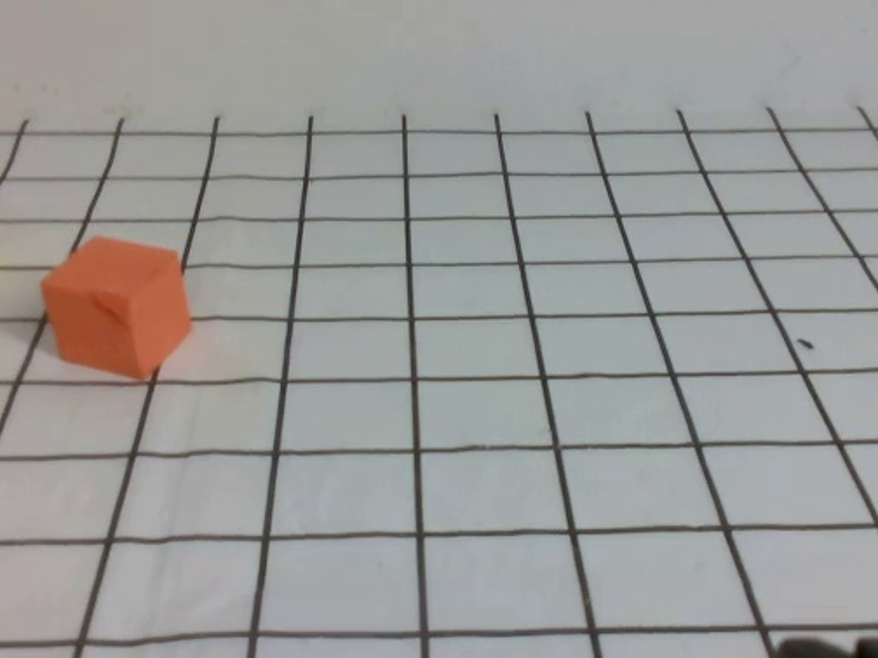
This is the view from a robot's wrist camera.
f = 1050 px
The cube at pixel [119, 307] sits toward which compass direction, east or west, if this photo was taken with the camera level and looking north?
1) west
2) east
1
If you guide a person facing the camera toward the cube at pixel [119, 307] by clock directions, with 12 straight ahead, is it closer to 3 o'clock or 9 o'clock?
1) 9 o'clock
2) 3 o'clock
2
